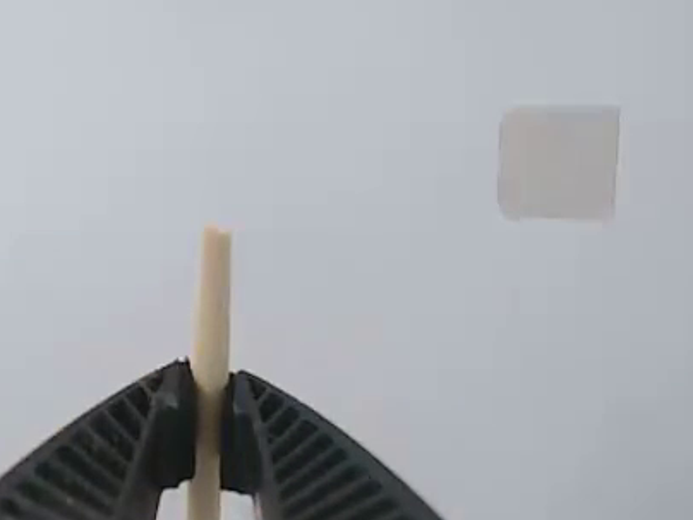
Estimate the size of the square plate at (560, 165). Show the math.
Real span ≈ 6.0 cm
Edges: (559, 105), (559, 218)
Apparent span = 218 - 105 = 113 px
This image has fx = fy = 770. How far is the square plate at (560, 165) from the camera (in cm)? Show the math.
Depth = focal length * real span / apparent span = 770 * 6.0 / 113 = 40.9 cm
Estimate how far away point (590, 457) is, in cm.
44.3
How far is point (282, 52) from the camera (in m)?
0.451
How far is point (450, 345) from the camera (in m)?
0.455
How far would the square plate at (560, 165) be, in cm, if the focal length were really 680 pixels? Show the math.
Depth = focal length * real span / apparent span = 680 * 6.0 / 113 = 36.1 cm
